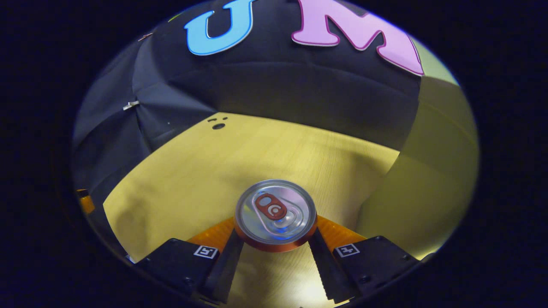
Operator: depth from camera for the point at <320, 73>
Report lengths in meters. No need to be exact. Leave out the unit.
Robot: 0.28
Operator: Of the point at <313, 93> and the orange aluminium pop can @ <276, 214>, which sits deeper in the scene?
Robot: point at <313, 93>
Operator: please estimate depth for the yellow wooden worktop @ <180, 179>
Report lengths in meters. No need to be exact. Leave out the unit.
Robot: 0.30
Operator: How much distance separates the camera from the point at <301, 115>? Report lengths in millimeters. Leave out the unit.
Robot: 443
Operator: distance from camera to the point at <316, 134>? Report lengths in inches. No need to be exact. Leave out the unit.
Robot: 17
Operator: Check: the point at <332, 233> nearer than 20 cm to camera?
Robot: Yes
